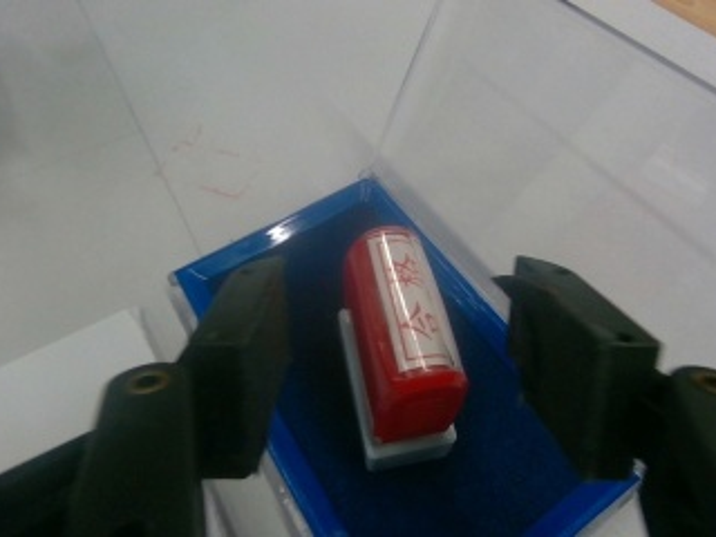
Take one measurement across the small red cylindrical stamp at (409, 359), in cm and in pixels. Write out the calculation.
Actual size ≈ 5.5 cm
Opposite edges: (381, 229), (426, 435)
Apparent size = √((426 − 381)² + (435 − 229)²) = 211 px
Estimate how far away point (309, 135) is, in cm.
22.9
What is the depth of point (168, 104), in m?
0.243
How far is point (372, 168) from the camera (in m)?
0.216
